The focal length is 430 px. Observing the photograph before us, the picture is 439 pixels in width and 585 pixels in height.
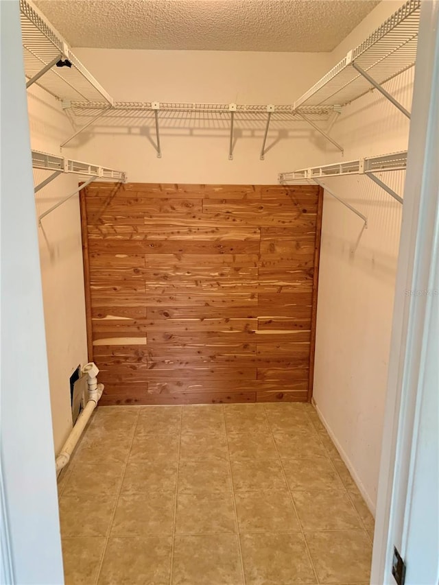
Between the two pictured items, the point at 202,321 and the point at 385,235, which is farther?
the point at 202,321

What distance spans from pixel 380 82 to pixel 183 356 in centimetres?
219

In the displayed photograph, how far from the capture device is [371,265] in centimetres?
224

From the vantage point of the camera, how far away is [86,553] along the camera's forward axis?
1927 mm

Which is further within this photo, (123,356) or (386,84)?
(123,356)

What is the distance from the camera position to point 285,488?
2375 millimetres

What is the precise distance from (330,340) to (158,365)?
4.26 feet

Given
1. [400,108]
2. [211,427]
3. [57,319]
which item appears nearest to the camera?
[400,108]

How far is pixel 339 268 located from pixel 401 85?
1156 mm

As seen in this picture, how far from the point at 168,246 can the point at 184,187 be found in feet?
1.43

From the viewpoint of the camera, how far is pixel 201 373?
10.8ft

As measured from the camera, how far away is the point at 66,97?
2627 mm

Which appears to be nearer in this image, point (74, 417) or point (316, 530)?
point (316, 530)

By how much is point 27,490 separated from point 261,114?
2.82 m

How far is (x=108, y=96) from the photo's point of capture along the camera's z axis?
7.59 ft

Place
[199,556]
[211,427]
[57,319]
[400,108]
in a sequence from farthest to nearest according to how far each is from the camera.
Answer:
[211,427] → [57,319] → [199,556] → [400,108]

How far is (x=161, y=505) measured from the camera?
2.23 m

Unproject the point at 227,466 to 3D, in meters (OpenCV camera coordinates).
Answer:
(0.05, 1.05, 2.57)

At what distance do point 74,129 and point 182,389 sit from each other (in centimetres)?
204

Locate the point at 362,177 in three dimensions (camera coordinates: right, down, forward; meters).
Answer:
(0.78, -0.63, 2.33)

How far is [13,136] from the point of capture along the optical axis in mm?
635

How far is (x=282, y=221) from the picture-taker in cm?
312

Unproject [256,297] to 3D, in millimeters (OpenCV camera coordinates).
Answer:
(277, 41, 3215)
